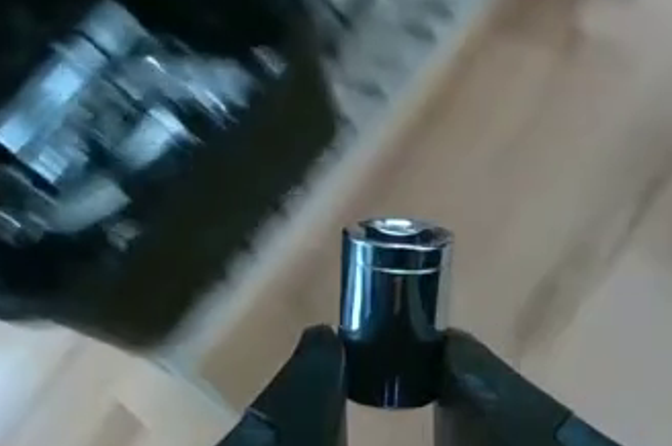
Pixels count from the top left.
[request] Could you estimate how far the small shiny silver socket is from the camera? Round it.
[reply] It's 4 inches away.
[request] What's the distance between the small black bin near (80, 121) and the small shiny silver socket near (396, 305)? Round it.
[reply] The distance is about 6 inches.
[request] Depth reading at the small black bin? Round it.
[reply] I'd estimate 8 inches.
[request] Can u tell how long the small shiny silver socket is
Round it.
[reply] Roughly 1 inch at its longest.
